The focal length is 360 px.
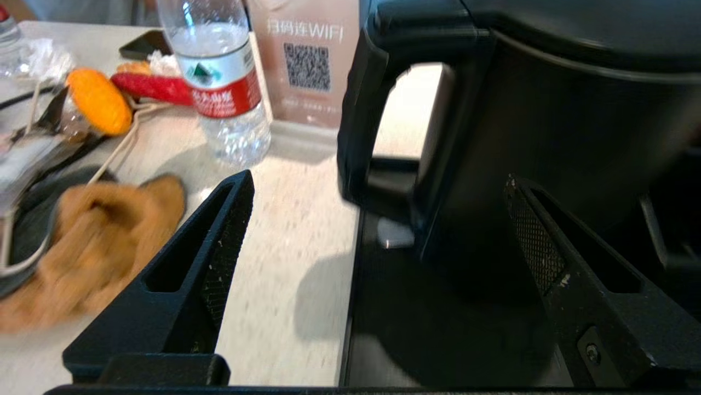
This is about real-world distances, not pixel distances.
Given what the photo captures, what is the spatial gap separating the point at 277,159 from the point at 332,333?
0.193 meters

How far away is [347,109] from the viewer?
0.189m

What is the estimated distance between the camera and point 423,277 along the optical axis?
0.274m

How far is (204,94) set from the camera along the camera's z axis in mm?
298

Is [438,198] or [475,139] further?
[438,198]

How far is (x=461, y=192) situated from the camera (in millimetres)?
213

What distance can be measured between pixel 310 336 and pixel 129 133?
29.1 centimetres

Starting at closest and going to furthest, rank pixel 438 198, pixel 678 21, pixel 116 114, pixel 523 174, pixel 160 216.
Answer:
pixel 678 21
pixel 523 174
pixel 438 198
pixel 160 216
pixel 116 114

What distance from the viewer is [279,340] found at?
24.9 centimetres

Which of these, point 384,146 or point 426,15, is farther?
point 384,146

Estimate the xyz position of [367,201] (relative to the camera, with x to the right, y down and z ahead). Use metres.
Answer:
(0.011, -0.001, 0.238)

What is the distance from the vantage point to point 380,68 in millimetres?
161

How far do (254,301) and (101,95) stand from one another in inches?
11.61

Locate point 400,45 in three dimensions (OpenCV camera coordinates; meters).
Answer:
(0.021, -0.069, 0.154)

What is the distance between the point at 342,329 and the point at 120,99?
34.3cm

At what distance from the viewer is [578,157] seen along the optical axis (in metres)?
0.162

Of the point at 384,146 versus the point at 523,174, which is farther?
the point at 384,146

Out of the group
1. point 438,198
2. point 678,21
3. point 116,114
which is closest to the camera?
point 678,21

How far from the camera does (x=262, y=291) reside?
0.898 feet

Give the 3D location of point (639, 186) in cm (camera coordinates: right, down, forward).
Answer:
(14.6, -0.8, 17.8)

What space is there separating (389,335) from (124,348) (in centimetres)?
20.4

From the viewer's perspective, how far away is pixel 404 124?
0.410 m

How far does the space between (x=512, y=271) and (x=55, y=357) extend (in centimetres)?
31.7
